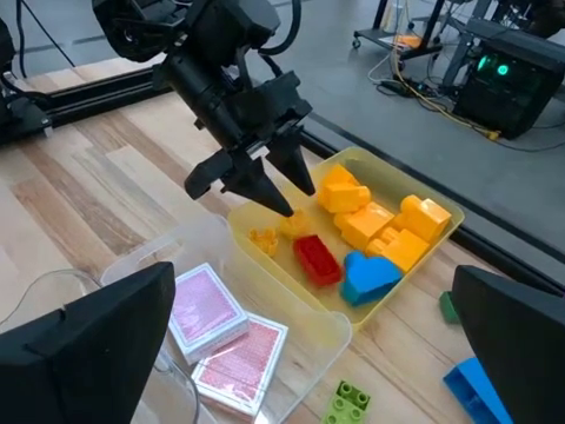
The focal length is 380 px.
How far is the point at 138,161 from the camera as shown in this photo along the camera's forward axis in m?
0.574

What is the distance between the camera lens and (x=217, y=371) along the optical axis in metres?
0.343

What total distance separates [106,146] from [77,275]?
0.248m

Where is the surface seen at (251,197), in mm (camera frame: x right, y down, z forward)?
(-34, -16, 413)

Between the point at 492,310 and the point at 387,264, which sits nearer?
the point at 492,310

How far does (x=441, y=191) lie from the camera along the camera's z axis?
6.915ft

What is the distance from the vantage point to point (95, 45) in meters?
2.896

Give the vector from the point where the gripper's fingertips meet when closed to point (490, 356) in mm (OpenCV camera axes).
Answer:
(40, 16, -18)

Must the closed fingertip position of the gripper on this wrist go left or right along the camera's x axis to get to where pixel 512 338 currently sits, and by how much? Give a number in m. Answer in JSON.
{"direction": "right", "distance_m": 0.041}

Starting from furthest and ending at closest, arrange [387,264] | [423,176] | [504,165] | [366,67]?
[366,67]
[504,165]
[423,176]
[387,264]

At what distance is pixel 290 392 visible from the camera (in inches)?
14.26

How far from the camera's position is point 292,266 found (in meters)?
0.473

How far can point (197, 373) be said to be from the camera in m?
0.338

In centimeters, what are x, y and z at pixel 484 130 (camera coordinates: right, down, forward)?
(140.4, -56.9, 265.8)

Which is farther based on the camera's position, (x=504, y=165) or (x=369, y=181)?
(x=504, y=165)

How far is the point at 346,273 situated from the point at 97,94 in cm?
56.4

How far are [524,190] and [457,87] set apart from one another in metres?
1.092

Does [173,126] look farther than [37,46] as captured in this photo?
No

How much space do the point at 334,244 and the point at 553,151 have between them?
9.217ft

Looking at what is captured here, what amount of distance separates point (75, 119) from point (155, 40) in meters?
0.340

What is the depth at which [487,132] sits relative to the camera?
2630 mm

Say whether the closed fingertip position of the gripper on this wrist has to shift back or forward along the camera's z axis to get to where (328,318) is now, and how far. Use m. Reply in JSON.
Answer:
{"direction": "forward", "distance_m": 0.249}

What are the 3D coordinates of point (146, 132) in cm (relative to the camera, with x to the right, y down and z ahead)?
(-22.5, -13.1, 63.2)

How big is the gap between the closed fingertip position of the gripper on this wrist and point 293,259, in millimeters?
375

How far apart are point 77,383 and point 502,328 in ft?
0.290

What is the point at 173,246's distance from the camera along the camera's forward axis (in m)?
0.464

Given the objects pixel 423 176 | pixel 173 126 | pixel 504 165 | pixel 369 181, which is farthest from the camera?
pixel 504 165
